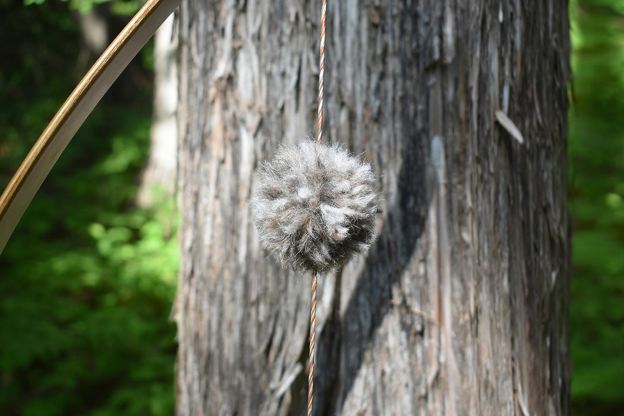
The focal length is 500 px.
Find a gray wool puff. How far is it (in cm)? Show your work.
Location: (314, 206)
Endpoints: (311, 140), (319, 273)
Span in pixels = sqrt((319 - 311)**2 + (273 - 140)**2) = 133 px
Real span ~ 5.0 cm
Distance from the camera = focal length * real span / span in pixels = 500 * 5.0 / 133 = 18.8 cm
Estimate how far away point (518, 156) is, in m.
0.22
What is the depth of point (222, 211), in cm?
23.3
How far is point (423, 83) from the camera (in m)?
0.22
